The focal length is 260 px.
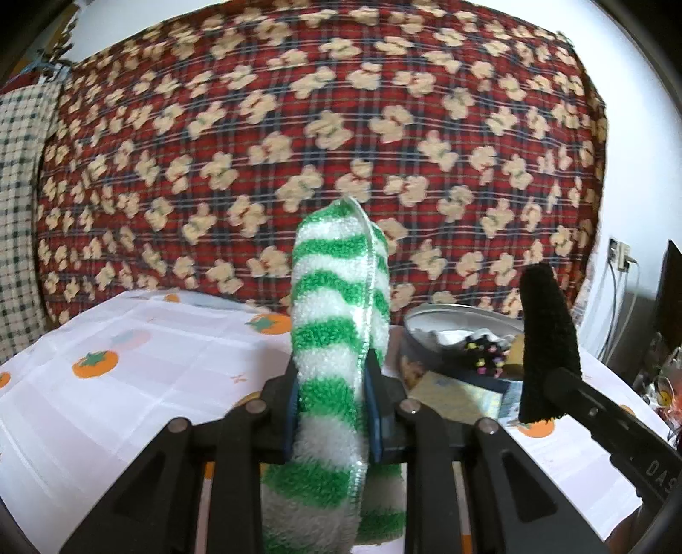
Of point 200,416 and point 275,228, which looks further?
point 275,228

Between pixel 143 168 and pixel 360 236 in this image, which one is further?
pixel 143 168

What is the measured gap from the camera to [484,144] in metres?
0.377

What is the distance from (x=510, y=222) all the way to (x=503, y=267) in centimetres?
9.7

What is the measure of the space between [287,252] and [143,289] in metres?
0.403

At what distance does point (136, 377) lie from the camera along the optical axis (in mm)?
259

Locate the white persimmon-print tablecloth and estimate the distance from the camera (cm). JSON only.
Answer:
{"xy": [127, 383], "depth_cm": 24.3}

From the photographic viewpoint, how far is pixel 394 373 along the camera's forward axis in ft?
1.151

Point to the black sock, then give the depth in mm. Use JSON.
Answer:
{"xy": [547, 341], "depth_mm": 106}

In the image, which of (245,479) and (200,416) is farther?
(200,416)

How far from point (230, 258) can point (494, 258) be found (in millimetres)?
529

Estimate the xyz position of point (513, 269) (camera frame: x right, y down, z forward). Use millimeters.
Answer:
(392, -47, 470)

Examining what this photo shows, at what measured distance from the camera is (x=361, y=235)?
0.145 m

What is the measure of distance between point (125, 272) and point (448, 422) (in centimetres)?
74.7

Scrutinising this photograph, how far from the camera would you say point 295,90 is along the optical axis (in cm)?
35.9

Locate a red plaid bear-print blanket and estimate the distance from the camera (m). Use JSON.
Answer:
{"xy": [341, 127], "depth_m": 0.381}

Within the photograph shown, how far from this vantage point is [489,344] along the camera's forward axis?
0.236 meters

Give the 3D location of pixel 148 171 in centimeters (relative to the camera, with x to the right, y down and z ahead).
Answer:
(-38.8, -25.2, 40.4)

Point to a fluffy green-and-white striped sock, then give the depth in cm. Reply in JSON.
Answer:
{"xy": [338, 307], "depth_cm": 11.8}

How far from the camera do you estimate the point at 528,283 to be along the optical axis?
0.392 feet

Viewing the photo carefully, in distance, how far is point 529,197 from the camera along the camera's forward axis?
0.404 meters
